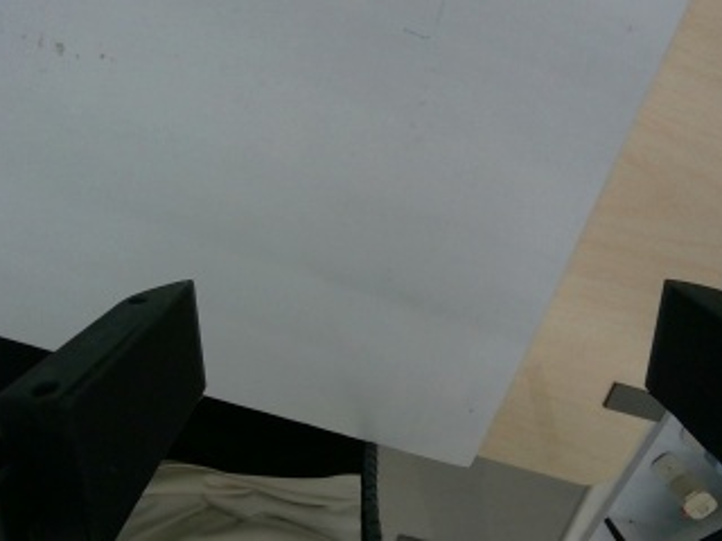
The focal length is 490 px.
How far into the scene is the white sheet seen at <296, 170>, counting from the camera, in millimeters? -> 337
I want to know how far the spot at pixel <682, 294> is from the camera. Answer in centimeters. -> 8.8
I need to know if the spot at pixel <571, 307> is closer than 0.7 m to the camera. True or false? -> true
